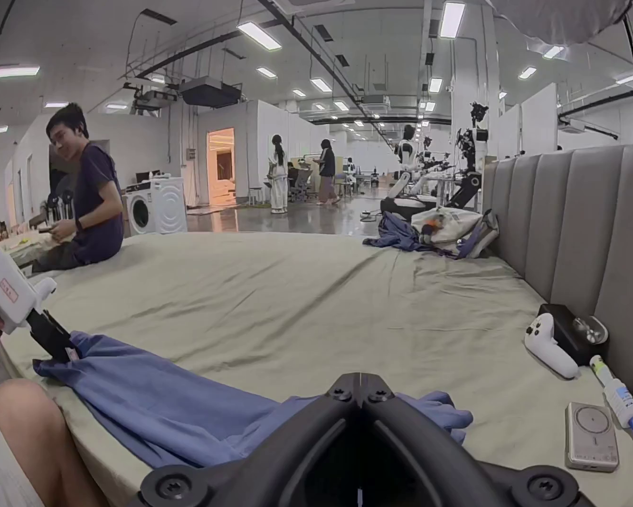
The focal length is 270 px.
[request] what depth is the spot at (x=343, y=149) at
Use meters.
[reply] 7.240
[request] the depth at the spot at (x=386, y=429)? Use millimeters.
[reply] 70
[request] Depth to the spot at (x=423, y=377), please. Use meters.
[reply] 0.315
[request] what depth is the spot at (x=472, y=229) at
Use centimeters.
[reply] 82.9
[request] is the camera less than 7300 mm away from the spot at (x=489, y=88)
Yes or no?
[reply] yes
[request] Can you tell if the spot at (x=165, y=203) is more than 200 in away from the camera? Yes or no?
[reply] no
